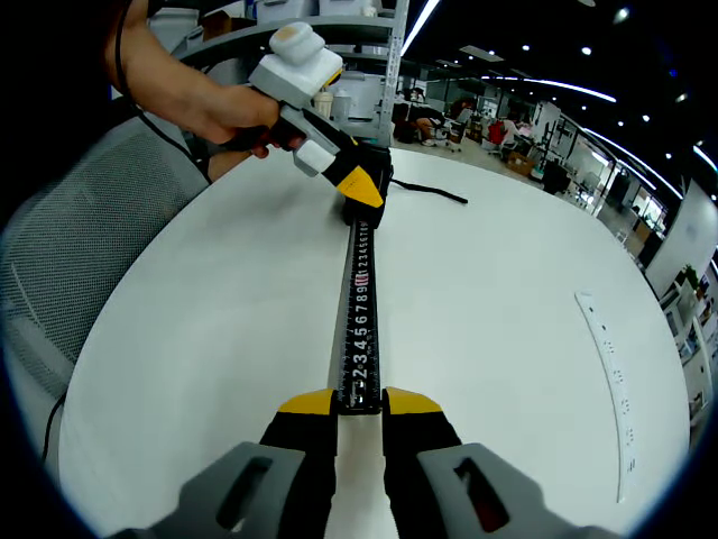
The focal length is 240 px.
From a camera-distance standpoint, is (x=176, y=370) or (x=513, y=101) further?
(x=513, y=101)

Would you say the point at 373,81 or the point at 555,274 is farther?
the point at 373,81

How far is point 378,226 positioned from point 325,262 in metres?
0.085

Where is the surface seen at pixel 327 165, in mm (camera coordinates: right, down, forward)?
(-30, -94, 183)

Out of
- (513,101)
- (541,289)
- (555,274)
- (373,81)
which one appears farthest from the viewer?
(513,101)

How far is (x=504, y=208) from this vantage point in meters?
0.365

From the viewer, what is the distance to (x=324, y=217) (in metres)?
0.273

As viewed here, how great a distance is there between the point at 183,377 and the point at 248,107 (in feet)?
0.699

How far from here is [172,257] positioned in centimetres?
20.3

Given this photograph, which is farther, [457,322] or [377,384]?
[457,322]

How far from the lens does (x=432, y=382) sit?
5.78 inches

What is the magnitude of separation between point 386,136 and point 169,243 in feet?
3.125

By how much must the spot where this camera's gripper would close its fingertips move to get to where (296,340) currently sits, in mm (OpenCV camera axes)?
(-51, -16, 35)

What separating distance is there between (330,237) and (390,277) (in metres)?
0.080

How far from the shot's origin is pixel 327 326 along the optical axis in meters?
0.172

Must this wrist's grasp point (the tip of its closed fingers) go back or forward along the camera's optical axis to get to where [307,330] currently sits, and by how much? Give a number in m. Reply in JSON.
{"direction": "forward", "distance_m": 0.042}

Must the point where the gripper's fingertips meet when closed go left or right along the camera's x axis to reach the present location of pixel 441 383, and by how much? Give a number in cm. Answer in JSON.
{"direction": "right", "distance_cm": 5.1}

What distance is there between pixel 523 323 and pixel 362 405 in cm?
17.4

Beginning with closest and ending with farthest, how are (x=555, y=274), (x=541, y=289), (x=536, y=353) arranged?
(x=536, y=353), (x=541, y=289), (x=555, y=274)

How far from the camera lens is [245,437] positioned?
0.352ft

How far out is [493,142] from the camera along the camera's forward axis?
148.66 inches

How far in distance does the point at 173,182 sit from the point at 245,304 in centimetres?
29.2

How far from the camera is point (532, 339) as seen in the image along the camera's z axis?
17.5cm

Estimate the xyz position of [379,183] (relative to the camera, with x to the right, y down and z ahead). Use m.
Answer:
(0.018, -0.096, 0.231)

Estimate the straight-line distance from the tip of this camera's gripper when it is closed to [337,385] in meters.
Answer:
0.027

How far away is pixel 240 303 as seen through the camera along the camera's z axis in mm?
176

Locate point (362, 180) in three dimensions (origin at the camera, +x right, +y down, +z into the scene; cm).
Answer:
(0.0, -8.7, 20.2)
